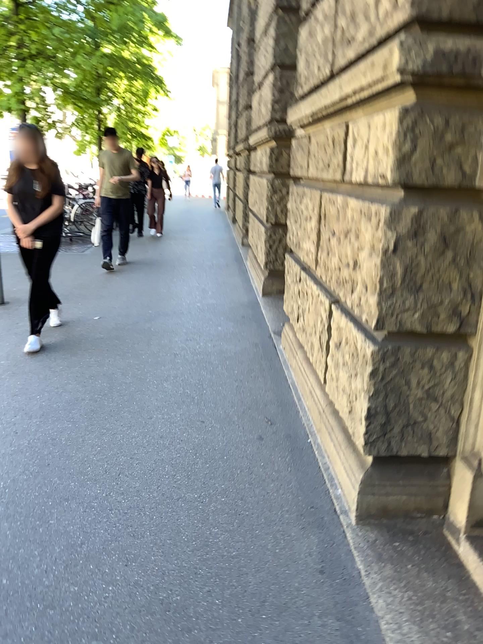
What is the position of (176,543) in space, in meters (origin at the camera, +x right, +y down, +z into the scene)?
(-0.25, 0.84, 2.04)

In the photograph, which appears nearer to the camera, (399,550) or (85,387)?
(399,550)

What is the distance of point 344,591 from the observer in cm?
182

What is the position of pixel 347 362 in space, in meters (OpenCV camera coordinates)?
(0.45, 0.18, 2.30)

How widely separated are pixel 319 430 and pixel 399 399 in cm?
77

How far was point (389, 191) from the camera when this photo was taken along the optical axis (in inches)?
73.7

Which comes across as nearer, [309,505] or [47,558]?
[47,558]

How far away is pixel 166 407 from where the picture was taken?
10.4ft

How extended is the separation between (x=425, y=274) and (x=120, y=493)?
155cm

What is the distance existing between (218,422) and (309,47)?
7.44ft

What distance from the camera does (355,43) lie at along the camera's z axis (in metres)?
2.22

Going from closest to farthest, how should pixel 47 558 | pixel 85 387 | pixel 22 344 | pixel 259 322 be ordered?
pixel 47 558 < pixel 85 387 < pixel 22 344 < pixel 259 322

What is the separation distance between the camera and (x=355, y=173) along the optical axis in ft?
7.15

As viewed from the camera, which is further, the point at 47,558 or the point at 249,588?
the point at 47,558

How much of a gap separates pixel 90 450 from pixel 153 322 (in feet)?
7.26

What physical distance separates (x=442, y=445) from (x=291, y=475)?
28.3 inches

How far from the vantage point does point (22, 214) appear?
4.10 metres

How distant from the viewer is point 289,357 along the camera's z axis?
13.1 ft

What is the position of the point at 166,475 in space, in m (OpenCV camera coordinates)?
(-0.35, 0.72, 2.48)

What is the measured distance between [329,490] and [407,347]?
2.61 feet

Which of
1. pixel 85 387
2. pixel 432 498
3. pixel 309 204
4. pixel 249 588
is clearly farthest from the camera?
pixel 85 387

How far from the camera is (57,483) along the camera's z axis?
7.89 feet

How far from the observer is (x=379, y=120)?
6.15 feet
